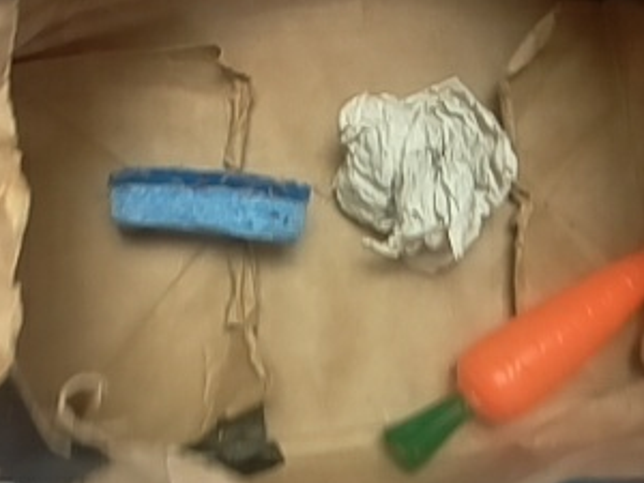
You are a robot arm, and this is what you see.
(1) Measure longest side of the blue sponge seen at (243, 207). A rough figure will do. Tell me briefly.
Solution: 7 centimeters, roughly.
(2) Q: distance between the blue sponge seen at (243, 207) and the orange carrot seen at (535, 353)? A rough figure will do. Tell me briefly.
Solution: Around 11 centimeters.
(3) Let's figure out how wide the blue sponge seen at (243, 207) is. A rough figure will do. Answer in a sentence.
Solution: It's about 2 centimeters across.
